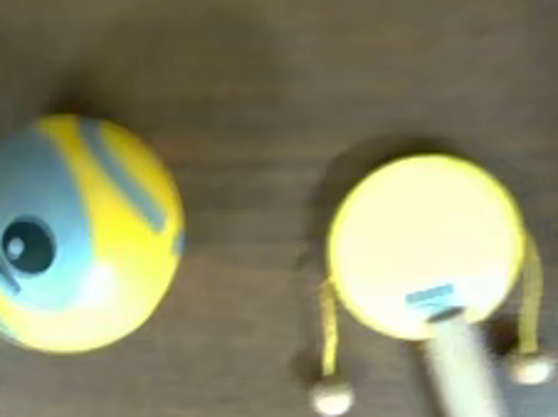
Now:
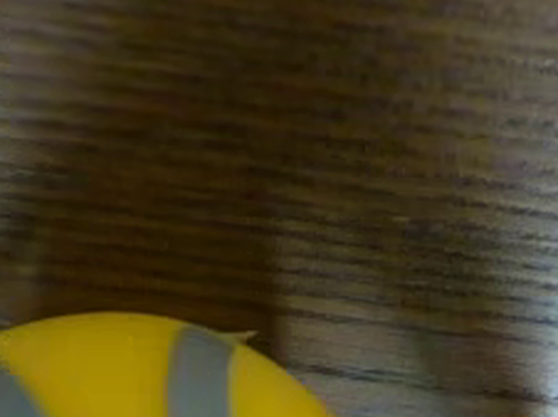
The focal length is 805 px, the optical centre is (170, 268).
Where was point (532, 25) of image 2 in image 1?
[210, 7]
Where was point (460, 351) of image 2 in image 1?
[214, 148]
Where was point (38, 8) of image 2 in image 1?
[23, 24]
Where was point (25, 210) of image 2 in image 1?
[24, 111]
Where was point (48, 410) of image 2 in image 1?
[36, 129]
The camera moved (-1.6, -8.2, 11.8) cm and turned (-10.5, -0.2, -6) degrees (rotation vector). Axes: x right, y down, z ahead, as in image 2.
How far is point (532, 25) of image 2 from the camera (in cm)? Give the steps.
Match in image 1: (210, 7)
Lens distortion: small
Corrected for the turn = (210, 7) rotated by (10.5, 0.2, 6) degrees = (254, -162)
Parallax in x = 254 - 532 = -278 px
Pixels from centre = 254 - 170 = 84 px
Depth = (focal length × move right - pixels from centre × move ahead) / parallax = (805 × (-1.6) - 84 × 11.8) / (-278) = (-1288 - 991.2) / (-278) = -2279.2 / (-278) = 8.2 cm
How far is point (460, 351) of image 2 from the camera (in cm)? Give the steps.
Match in image 1: (214, 148)
Lens distortion: small
Corrected for the turn = (214, 148) rotated by (10.5, 0.2, 6) degrees = (240, -3)
Parallax in y = -3 - 351 = -354 px
Pixels from centre = -3 - 268 = -271 px
Depth = (focal length × move down - pixels from centre × move ahead) / parallax = (805 × (-8.2) - (-271) × 11.8) / (-354) = (-6601 - (-3197.8)) / (-354) = -3403.2 / (-354) = 9.6 cm
